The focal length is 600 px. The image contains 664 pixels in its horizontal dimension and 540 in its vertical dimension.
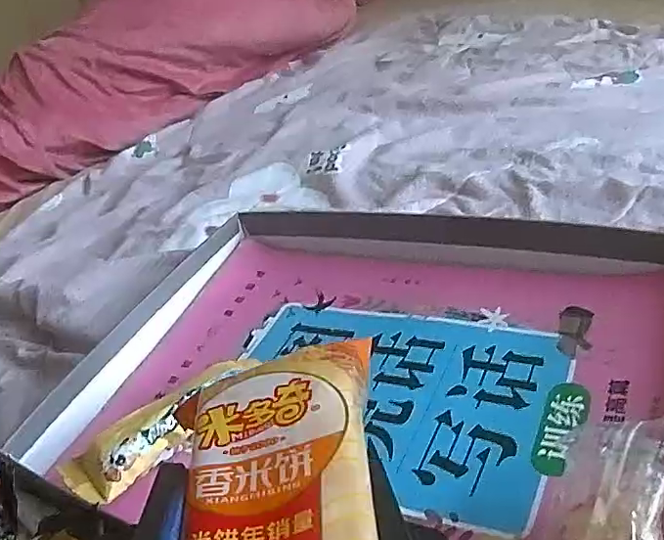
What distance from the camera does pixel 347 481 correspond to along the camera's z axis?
94 mm

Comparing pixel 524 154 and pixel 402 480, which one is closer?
pixel 402 480

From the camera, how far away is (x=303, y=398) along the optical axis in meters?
0.114

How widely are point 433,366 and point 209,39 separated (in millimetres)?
685

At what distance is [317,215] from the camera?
0.381 m

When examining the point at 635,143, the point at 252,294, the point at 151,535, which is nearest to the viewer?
the point at 151,535

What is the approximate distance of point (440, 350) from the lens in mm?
288

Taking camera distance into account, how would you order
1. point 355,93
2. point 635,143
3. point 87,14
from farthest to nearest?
point 87,14
point 355,93
point 635,143

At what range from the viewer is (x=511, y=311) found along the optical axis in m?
0.301

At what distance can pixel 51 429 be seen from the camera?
0.275 m

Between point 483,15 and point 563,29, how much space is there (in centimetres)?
17.8

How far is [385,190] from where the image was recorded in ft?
1.543

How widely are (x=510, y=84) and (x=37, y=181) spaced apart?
60.4 centimetres

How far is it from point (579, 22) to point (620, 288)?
72.4 centimetres

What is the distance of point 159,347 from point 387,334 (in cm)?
13.3

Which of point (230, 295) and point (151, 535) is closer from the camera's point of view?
point (151, 535)

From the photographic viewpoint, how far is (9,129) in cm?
69.3

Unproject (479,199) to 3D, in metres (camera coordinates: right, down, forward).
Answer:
(0.110, -0.053, 0.437)

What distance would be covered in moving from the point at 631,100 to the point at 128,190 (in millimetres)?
536

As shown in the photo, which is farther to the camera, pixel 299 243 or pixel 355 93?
pixel 355 93

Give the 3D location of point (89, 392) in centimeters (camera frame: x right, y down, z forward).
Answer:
(-13.0, 6.5, 29.9)

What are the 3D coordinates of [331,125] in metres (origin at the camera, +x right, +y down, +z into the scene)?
(0.001, -0.147, 0.601)

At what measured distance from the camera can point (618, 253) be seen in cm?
29.5
